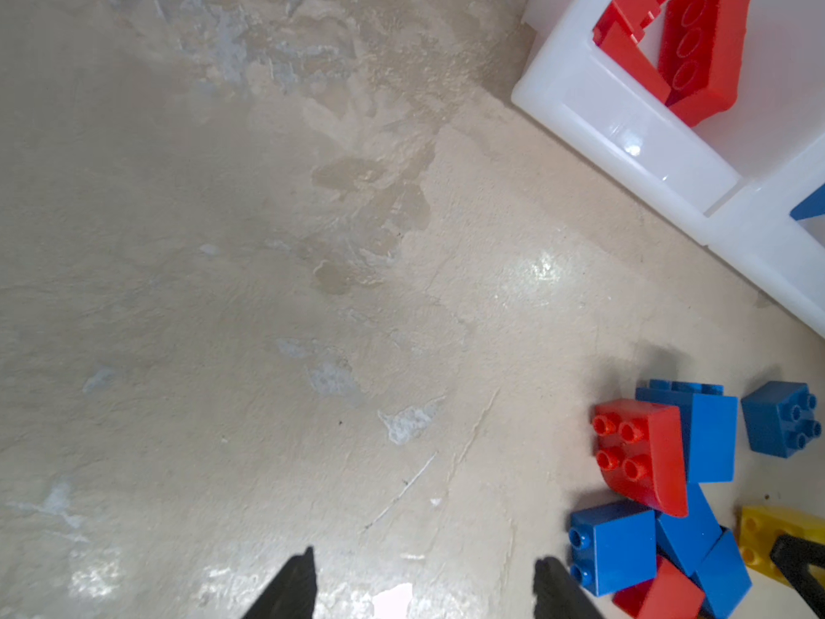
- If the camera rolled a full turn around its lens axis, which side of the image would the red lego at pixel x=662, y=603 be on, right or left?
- Right.
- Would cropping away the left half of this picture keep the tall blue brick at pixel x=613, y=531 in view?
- Yes.
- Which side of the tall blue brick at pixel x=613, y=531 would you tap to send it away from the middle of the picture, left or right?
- Left.
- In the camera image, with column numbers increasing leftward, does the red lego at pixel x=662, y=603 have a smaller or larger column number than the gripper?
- Smaller.
